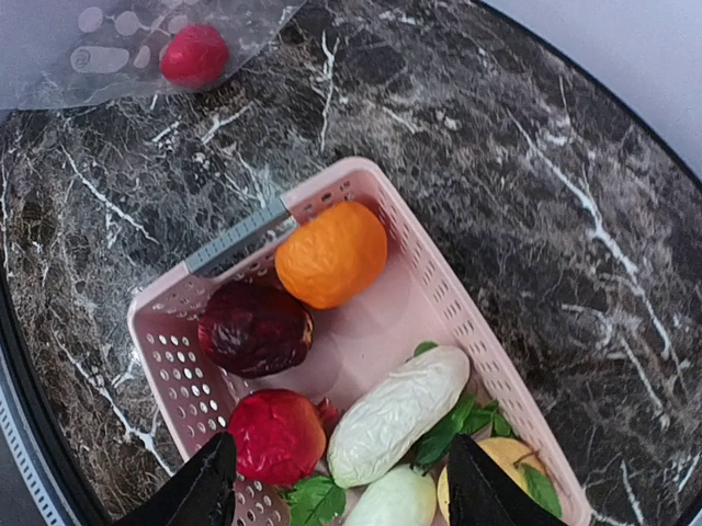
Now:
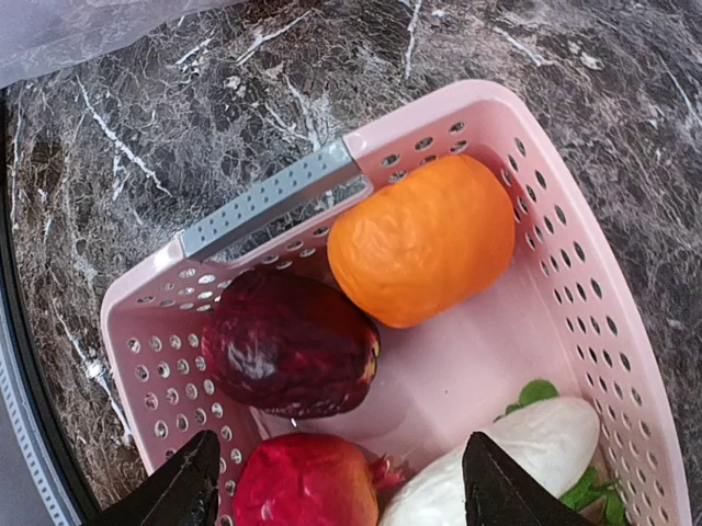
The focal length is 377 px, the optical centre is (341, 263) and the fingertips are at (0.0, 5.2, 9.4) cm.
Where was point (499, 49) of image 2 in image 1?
[385, 124]
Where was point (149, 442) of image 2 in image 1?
[166, 401]
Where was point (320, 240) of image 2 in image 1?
[270, 263]
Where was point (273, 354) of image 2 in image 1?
[247, 326]
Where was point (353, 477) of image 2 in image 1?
[305, 409]
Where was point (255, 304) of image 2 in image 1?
[233, 299]
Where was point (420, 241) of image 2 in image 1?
[326, 251]
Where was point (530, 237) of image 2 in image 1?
[401, 246]
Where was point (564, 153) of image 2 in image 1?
[430, 191]
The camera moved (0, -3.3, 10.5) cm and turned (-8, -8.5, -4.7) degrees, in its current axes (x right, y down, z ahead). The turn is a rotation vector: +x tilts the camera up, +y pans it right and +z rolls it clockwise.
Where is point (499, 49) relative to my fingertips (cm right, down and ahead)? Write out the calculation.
Match in image 1: (385, 124)
Lens distortion: too large to triangulate
Depth by eye ≈ 20.2 cm
Right of the camera ≈ 10.3 cm
Down from the camera ≈ -13.9 cm
Offset = (right, down, depth) - fingertips = (10.3, -13.9, 20.2) - (0.0, 5.2, 9.4) = (10.3, -19.1, 10.8) cm
Between the fingers? no
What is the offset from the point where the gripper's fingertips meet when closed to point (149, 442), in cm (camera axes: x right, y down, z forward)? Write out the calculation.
Match in image 1: (166, 401)
Lens distortion: too large to triangulate
Depth by eye ≈ 14.9 cm
Right of the camera ≈ -9.1 cm
Down from the camera ≈ 8.5 cm
Offset = (right, down, depth) - fingertips = (-9.1, 8.5, 14.9) - (0.0, 5.2, 9.4) = (-9.1, 3.3, 5.5) cm
Between the fingers? no
